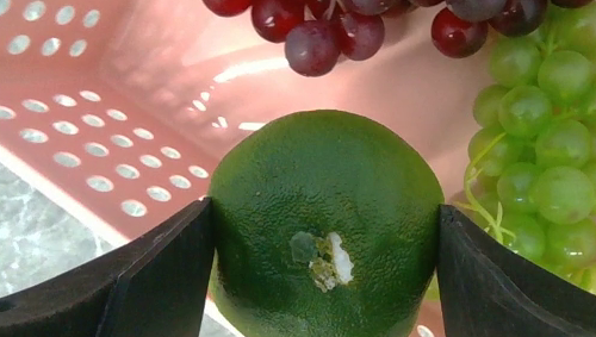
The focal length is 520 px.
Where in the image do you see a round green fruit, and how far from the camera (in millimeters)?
(306, 174), 128 millimeters

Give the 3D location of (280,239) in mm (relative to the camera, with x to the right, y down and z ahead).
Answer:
(-4, 17, 128)

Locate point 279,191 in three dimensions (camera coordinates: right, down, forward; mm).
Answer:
(-4, 5, 129)

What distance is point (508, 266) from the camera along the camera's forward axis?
9.3cm

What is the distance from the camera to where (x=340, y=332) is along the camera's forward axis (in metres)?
0.128

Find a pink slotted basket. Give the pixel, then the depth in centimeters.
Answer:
[44,67], 21.4 centimeters

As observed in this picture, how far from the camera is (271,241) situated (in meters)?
0.129

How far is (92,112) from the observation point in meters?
0.219

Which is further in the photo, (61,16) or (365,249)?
(61,16)

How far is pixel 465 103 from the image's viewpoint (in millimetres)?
208

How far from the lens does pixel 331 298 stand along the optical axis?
0.126 metres

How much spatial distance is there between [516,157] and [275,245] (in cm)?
9.7

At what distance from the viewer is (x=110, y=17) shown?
0.229 meters

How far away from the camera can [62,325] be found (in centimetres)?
7.1

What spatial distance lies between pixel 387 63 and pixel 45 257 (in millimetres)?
209

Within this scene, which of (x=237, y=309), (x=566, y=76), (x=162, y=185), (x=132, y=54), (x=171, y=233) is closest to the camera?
(x=171, y=233)

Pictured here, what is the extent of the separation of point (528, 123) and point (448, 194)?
59 millimetres

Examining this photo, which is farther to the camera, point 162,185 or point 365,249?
point 162,185
